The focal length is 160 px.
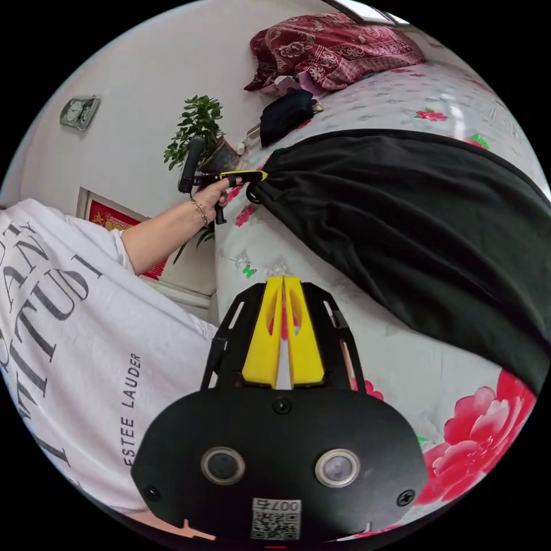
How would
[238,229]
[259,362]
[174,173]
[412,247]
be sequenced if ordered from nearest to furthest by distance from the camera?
[259,362]
[412,247]
[238,229]
[174,173]

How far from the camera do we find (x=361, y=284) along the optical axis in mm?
172

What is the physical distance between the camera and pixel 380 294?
6.07 inches

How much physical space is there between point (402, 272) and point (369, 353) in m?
0.093

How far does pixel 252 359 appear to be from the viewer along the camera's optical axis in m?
0.066

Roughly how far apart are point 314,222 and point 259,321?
0.190 m

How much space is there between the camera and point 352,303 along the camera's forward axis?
0.602 feet

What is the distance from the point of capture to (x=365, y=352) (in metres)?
0.153

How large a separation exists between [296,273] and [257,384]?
205mm

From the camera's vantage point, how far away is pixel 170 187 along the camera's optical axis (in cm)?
98.2

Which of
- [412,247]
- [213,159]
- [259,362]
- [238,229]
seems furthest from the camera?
[213,159]

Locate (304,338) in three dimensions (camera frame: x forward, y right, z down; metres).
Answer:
(0.075, 0.013, 0.027)

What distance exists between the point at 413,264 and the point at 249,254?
30.1 cm

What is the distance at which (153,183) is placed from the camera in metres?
0.902

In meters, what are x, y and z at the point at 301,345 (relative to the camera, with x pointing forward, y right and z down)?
(0.072, 0.011, 0.029)

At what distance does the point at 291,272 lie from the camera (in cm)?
25.9

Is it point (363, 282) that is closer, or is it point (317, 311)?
point (317, 311)

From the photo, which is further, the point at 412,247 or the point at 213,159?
the point at 213,159

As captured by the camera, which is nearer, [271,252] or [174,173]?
[271,252]

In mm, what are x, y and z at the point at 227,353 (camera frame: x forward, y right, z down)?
(68, -23, 32)

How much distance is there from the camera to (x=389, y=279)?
0.503 ft

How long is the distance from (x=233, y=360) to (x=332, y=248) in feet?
0.609
